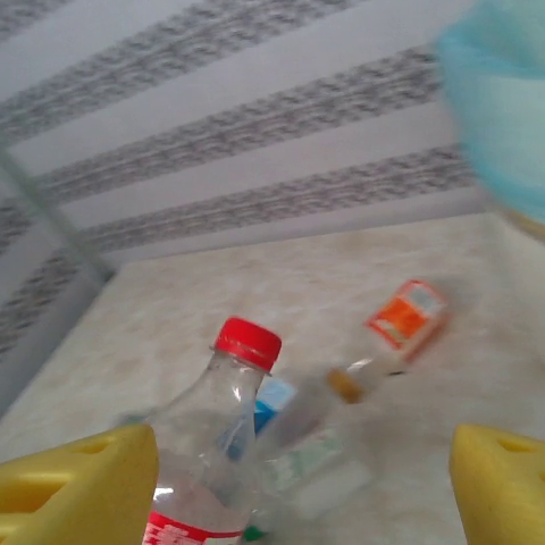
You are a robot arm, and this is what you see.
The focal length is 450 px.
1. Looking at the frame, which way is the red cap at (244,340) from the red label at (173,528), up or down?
up
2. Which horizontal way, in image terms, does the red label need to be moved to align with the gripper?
right
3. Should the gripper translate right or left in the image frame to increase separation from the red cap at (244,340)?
right
